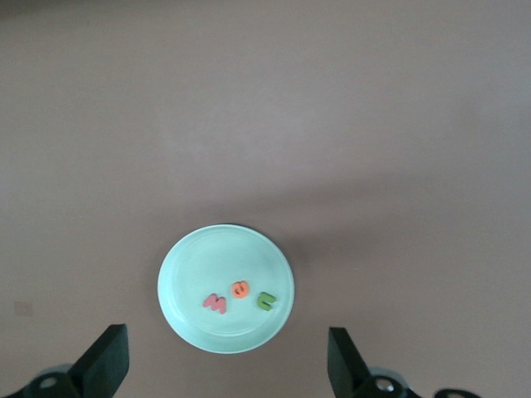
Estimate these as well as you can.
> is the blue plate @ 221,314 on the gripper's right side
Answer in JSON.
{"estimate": false}
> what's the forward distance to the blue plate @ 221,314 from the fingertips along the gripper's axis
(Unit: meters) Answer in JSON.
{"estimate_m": 0.34}
